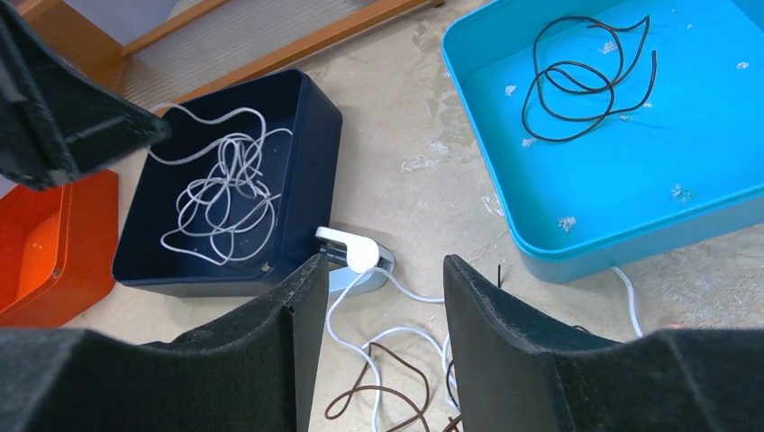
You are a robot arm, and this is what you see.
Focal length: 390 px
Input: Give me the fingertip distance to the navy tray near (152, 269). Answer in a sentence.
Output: Distance from the claw tips to the navy tray is estimated at 12.4 inches.
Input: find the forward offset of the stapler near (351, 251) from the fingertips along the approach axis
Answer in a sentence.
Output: The axial distance from the jaws to the stapler near (351, 251) is 3.0 inches.
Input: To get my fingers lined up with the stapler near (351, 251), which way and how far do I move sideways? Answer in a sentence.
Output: Measured left/right from the fingertips, the stapler near (351, 251) sits 1.0 inches to the left.
